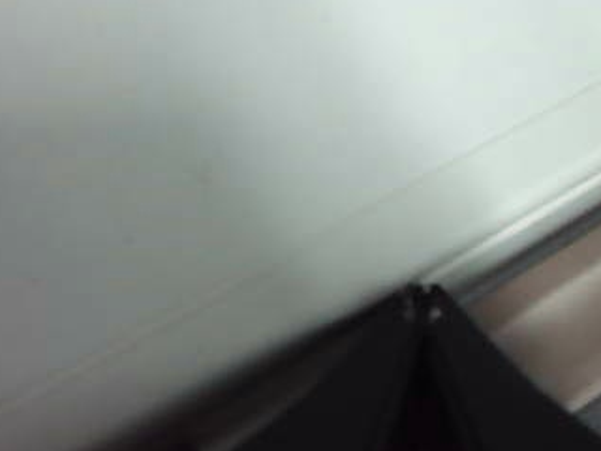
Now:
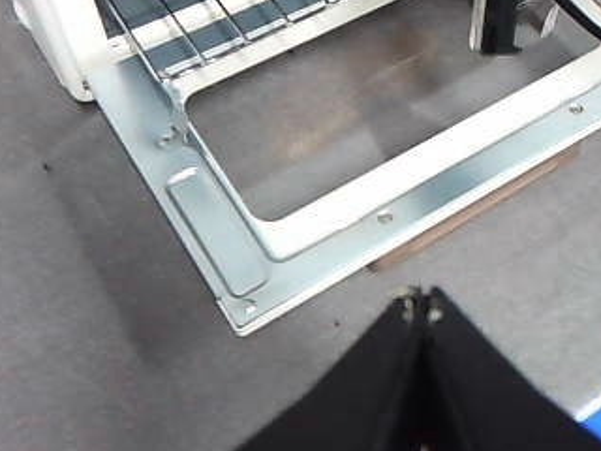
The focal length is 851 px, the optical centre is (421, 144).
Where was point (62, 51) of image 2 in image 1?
out of view
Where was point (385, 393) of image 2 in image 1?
on the gripper
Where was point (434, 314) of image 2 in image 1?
on the gripper
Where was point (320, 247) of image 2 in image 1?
out of view
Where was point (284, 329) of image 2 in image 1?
out of view
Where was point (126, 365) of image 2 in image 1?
out of view
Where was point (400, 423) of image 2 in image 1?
on the gripper
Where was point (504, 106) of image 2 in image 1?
out of view
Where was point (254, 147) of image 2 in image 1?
out of view
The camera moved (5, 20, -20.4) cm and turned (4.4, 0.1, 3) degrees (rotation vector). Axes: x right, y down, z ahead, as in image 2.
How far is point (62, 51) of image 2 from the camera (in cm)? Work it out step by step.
Match in image 1: out of view, so can't triangulate
Depth by eye: about 40.2 cm
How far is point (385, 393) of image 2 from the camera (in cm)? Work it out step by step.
Match in image 1: it moves with the camera, so can't triangulate
Depth by eye: about 9.4 cm
